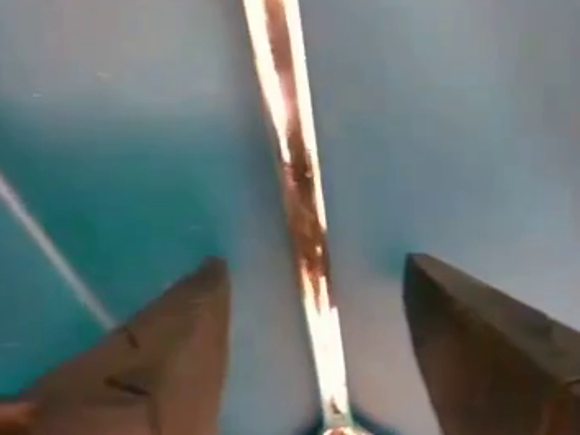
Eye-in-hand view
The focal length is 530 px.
Checking: how far is the spot at (293,278) from my camera right now? Report lengths in inches. Roughly is fine.
Answer:
5 inches
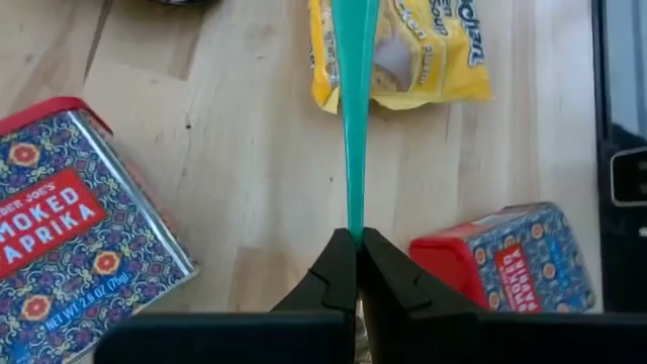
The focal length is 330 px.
Checking: how far is the spot at (326,31) from my camera right now? Report lengths in inches. Roughly is fine.
Answer:
7 inches
